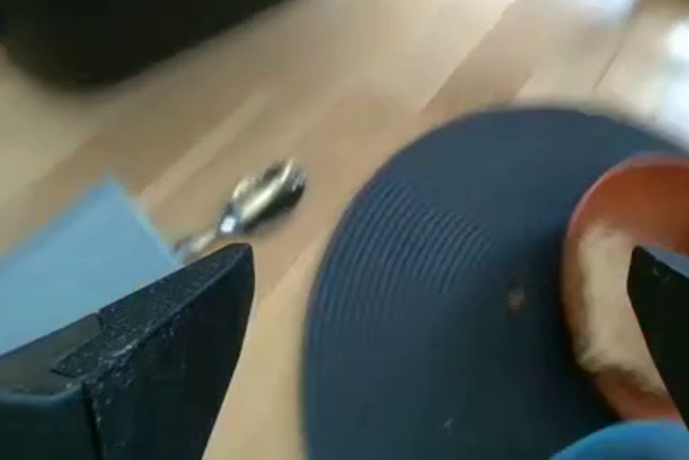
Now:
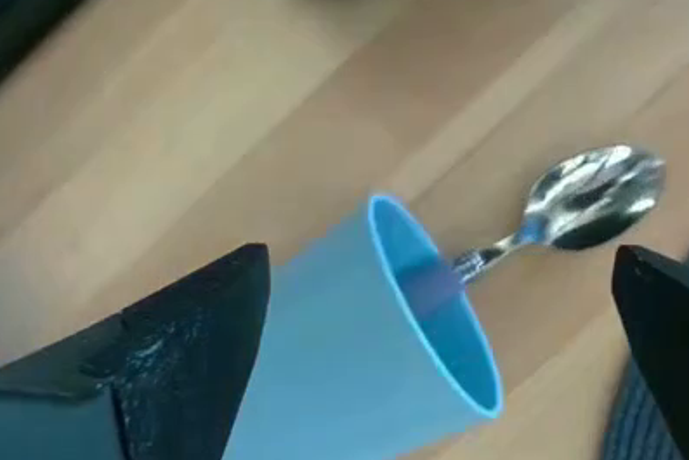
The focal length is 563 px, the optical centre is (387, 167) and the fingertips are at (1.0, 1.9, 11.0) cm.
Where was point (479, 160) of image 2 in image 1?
[190, 190]
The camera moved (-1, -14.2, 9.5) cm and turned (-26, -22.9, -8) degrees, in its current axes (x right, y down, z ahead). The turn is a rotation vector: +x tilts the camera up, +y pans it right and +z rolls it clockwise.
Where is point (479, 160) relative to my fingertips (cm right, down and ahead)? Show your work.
Match in image 1: (190, 190)
Lens distortion: small
With the camera's turn undone = (190, 190) rotated by (26, 22.9, 8) degrees = (436, -90)
Shift in y = -90 − 160 = -250 px
Pixels from centre = -90 − 167 = -257 px
Depth = (focal length × move down − pixels from centre × move ahead) / shift = (563 × (-14.2) − (-257) × 9.5) / (-250) = (-7994.6 − (-2441.5)) / (-250) = -5553.1 / (-250) = 22.2 cm
Right of the camera = (x − centre x) × depth / focal length = (479 − 387) × 22.2 / 563 = 3.6 cm
Down from the camera = (y − centre y) × depth / focal length = (160 − 167) × 22.2 / 563 = -0.3 cm
From the fingertips = (right, down, depth) − fingertips = (3.6, -0.3, 22.2) − (1.0, 1.9, 11.0) = (2.6, -2.2, 11.2) cm
Between the fingers? no
